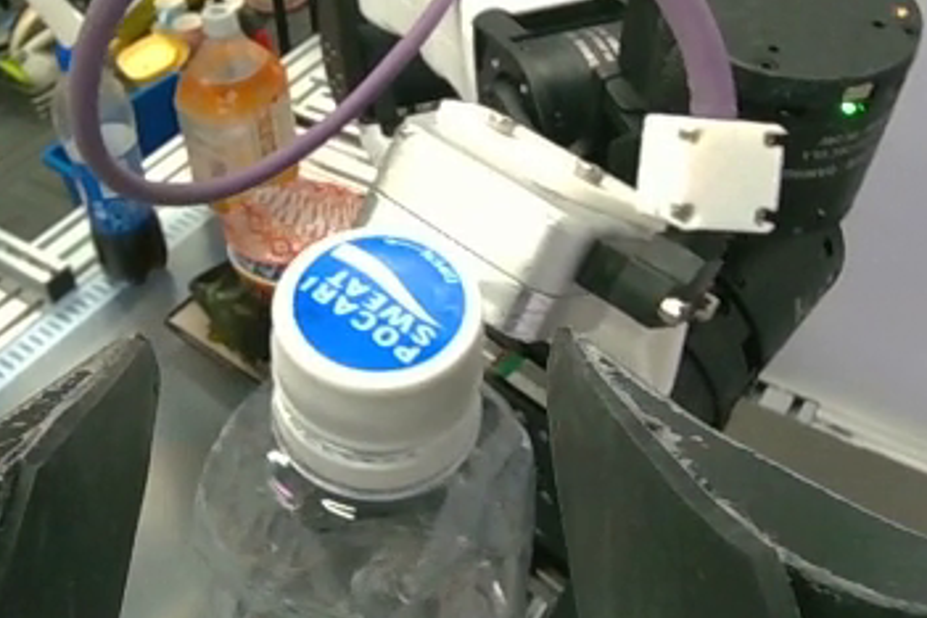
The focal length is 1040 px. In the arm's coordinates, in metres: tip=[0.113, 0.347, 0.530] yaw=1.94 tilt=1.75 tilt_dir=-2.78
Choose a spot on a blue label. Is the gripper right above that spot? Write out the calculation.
Blue label: at (381, 302)
Where the gripper would land: (351, 357)
Offset right in the image ≈ 0.005 m
Offset up in the image ≈ 0.001 m
Image right, in the arm's axes = (cos(yaw), sin(yaw)) = (cos(1.94), sin(1.94)) = (-0.361, 0.933)
Image up, in the arm's axes = (-sin(yaw), cos(yaw)) = (-0.933, -0.361)
Move = offset right · image right + offset up · image up = 0.005 · (-0.361, 0.933) + 0.001 · (-0.933, -0.361) = (-0.003, 0.004) m
Goal = tip + move = (0.113, 0.347) + (-0.003, 0.004) = (0.110, 0.351) m
Length of the move = √((-0.003)² + 0.004²) = 0.005 m
Lined up (within 0.02 m)? 0.005 < 0.02, so yes
